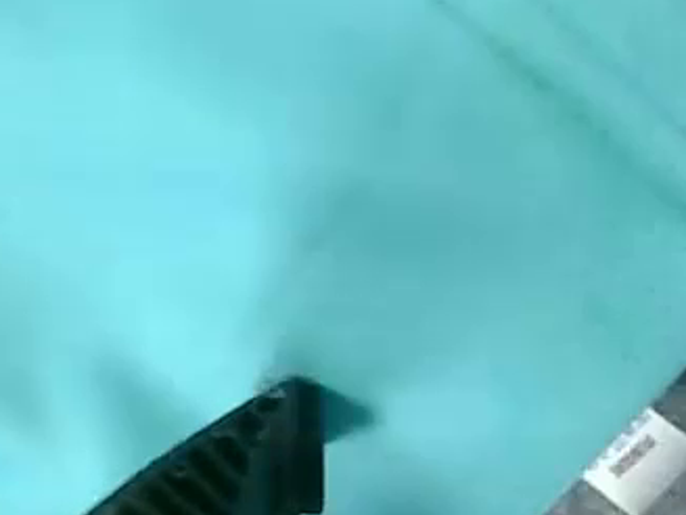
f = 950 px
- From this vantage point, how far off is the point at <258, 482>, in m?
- About 0.113 metres
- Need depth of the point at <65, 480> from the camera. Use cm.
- About 14.1 centimetres
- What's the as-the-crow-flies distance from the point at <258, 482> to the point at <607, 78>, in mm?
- About 63 millimetres
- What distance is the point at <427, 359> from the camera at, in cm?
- About 12.4 centimetres
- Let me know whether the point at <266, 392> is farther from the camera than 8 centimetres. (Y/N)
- Y
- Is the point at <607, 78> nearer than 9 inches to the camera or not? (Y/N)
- Y
